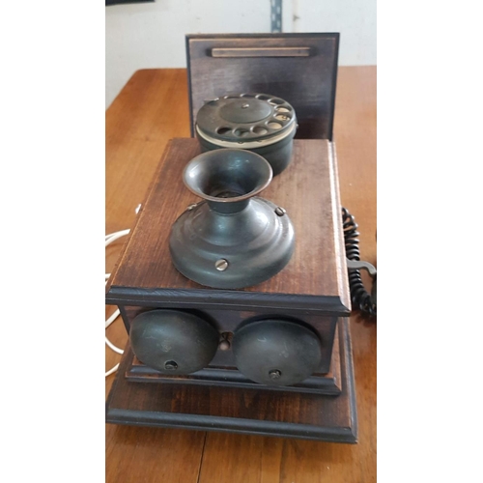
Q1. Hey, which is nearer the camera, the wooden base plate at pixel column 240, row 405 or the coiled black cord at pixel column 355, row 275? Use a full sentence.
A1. For the wooden base plate at pixel column 240, row 405 versus the coiled black cord at pixel column 355, row 275, closer to the camera is the wooden base plate.

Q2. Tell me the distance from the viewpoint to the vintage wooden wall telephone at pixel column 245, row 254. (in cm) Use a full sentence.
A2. From where the picture was taken, the vintage wooden wall telephone at pixel column 245, row 254 is about 54.9cm away.

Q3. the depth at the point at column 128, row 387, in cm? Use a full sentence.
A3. Relative to the camera, the point at column 128, row 387 sits at a depth of 63.1cm.

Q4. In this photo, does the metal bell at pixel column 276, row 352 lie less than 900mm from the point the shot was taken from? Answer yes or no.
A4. yes

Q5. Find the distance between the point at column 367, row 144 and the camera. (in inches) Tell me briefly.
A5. The depth of the point at column 367, row 144 is 36.2in.

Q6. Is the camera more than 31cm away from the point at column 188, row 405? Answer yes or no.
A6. yes

